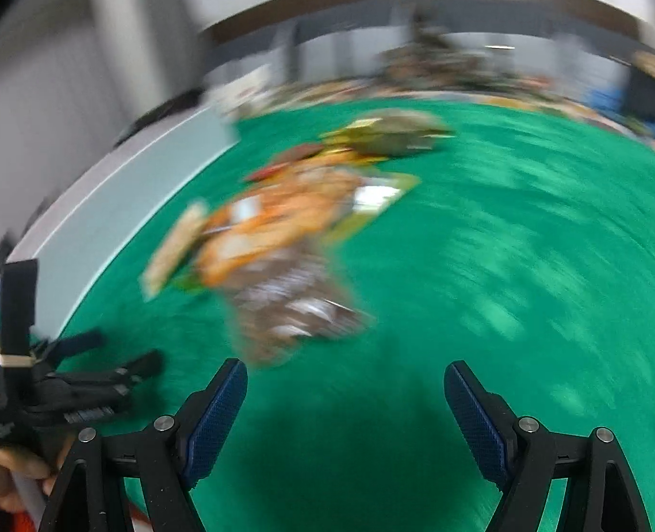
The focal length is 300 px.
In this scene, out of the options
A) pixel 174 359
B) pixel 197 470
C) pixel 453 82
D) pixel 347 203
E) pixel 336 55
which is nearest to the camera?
pixel 197 470

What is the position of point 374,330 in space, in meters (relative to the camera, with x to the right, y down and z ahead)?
(0.030, 0.041, 0.181)

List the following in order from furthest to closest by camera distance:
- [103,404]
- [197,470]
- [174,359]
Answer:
1. [174,359]
2. [103,404]
3. [197,470]

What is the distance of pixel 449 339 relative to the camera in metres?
0.164

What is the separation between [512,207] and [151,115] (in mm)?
1830

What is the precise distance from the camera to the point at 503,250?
7.95 inches

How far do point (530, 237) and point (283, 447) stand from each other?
242 millimetres

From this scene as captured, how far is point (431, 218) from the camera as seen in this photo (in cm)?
24.8

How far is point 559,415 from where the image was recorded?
0.109m

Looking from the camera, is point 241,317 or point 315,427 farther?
point 241,317

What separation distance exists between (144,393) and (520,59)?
1.427 meters

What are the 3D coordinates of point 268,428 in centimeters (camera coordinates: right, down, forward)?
(-3.6, 9.3, 15.0)

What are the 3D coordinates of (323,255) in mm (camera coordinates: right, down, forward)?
(-3, -8, 221)

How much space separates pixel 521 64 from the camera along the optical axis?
77.3 cm

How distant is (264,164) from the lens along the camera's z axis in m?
0.422

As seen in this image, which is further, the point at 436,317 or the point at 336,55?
the point at 336,55

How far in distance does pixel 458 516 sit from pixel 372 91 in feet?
3.729

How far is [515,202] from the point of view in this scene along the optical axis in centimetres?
24.0

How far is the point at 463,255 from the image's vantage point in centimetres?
20.9

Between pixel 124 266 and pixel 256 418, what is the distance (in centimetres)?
29.8

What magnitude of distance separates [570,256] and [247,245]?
0.262m

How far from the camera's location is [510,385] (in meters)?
0.133
